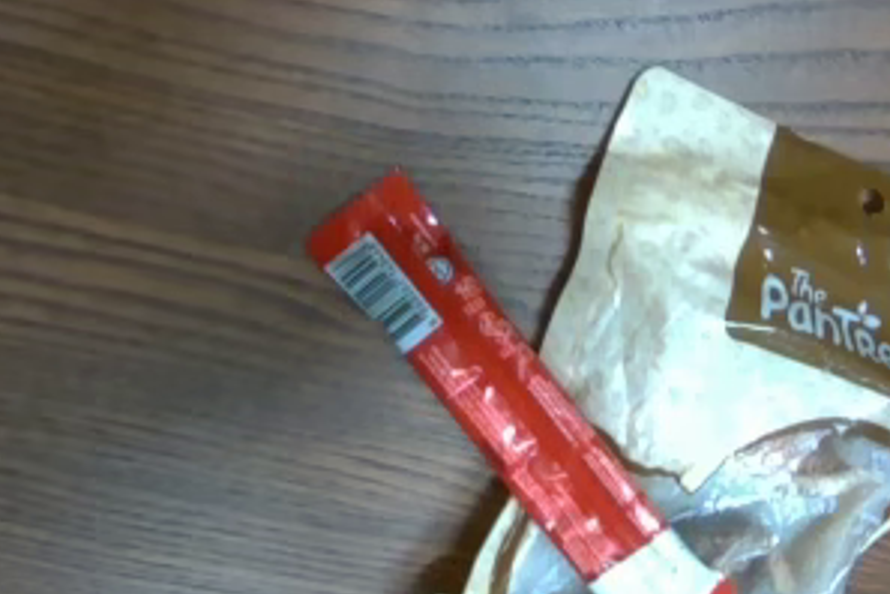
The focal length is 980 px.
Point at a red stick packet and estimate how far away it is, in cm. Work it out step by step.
Pixel: (382, 250)
Endpoints: (486, 451), (561, 391)
Span in the image = √((561 - 486)² + (451 - 391)²) = 96 px
Actual span ≈ 2.7 cm
Distance from the camera = focal length · actual span / span in the image = 980 · 2.7 / 96 = 27.6 cm
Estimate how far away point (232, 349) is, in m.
0.28
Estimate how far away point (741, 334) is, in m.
0.27
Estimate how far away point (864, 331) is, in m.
0.27
